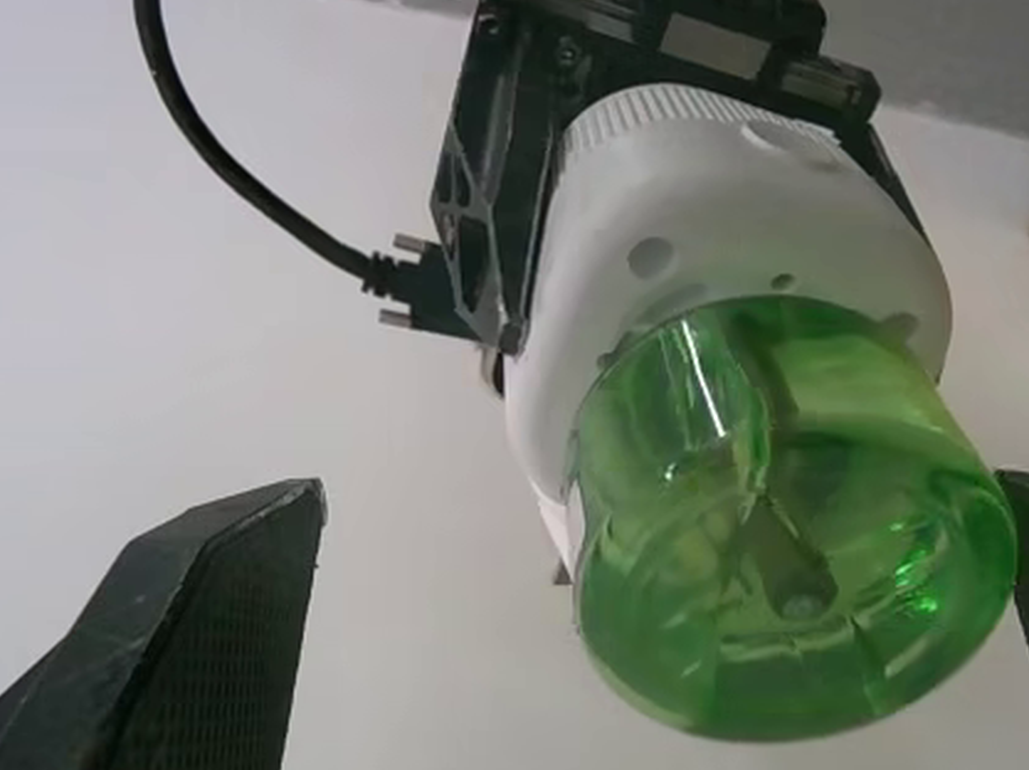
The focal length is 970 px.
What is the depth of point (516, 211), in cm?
14.5
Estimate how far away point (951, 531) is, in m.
0.098
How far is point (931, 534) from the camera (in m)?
0.099
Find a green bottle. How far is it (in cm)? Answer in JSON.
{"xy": [790, 529], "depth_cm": 9.8}
